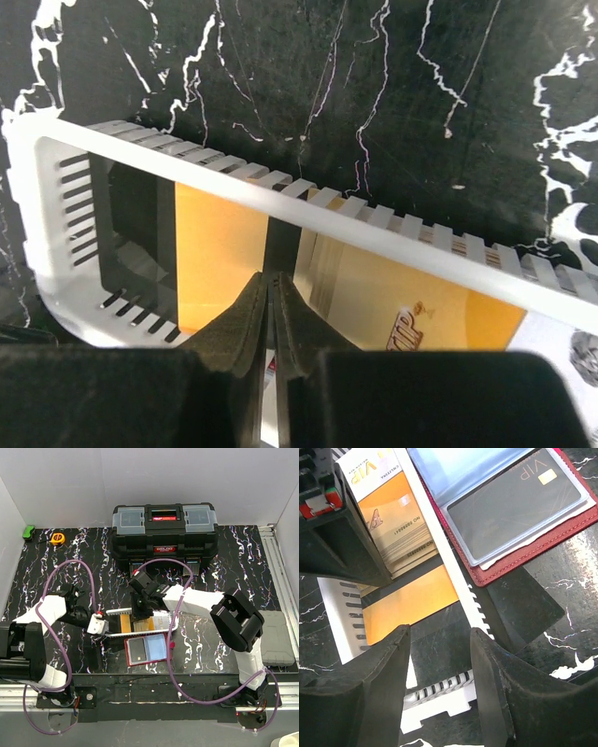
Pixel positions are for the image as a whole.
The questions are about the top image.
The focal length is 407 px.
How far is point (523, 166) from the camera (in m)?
0.12
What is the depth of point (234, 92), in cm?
14.8
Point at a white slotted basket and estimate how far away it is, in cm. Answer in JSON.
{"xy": [29, 160], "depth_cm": 15.2}
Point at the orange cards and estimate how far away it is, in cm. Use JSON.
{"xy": [219, 252], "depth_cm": 16.1}
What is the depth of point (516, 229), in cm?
12.8
